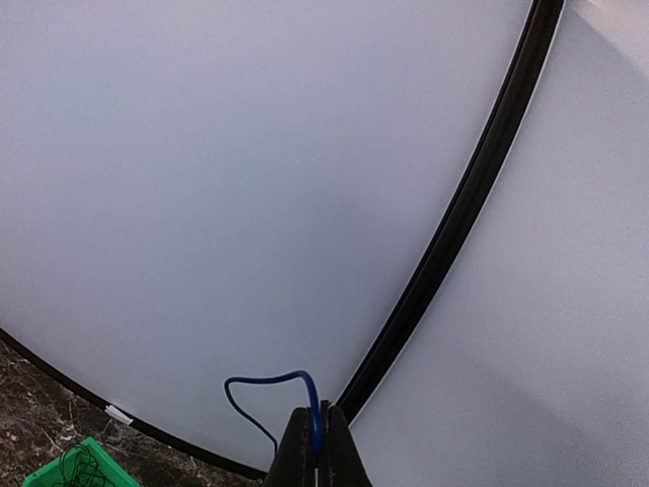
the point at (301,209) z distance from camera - 0.428 m.
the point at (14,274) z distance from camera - 0.520 m.
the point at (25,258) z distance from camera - 0.503 m.
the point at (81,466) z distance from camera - 0.392 m.
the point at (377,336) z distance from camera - 0.477 m.
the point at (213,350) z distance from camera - 0.513 m.
